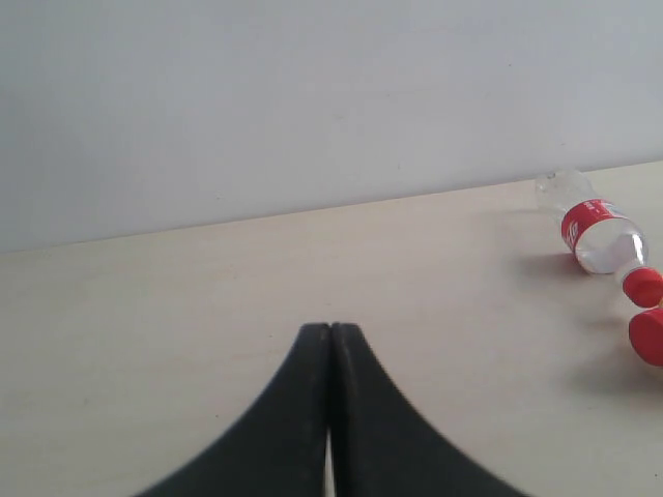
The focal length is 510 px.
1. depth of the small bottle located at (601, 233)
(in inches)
19.0
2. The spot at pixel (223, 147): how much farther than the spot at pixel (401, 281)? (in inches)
5.0
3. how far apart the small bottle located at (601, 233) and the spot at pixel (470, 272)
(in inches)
4.9
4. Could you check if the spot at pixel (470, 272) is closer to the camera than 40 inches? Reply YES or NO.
YES
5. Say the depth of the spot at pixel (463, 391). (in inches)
15.2
